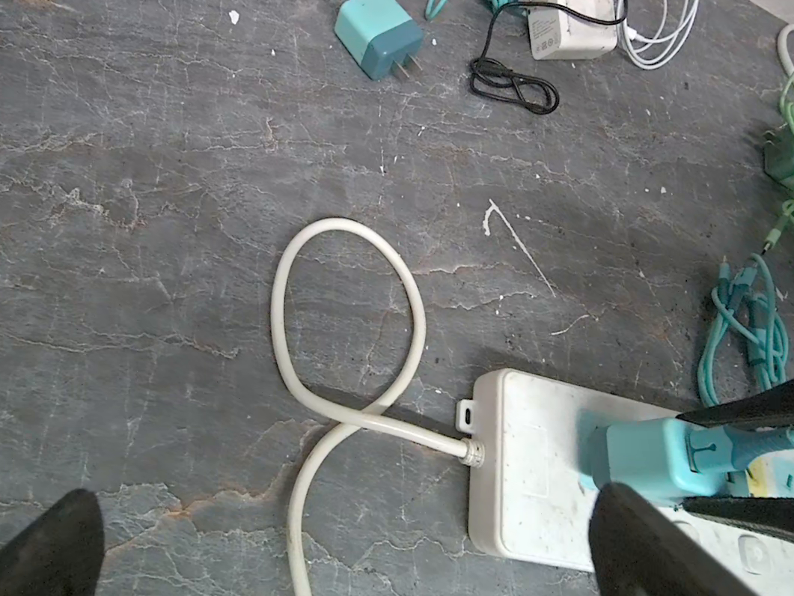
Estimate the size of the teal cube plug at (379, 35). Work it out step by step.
Physical size ≈ 5.2 cm
Opposite edges: (348, 0), (404, 63)
Apparent size = √((404 − 348)² + (63 − 0)²) = 84 px
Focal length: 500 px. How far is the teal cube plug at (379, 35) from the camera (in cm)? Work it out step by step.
Distance = focal length × physical size ÷ apparent size = 500 × 5.2 ÷ 84 = 31.0 cm
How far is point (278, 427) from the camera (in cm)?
24.1
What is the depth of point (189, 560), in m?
0.211
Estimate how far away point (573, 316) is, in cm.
31.4
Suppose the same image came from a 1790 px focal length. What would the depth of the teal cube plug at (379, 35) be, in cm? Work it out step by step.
Distance = focal length × physical size ÷ apparent size = 1790 × 5.2 ÷ 84 = 110.8 cm
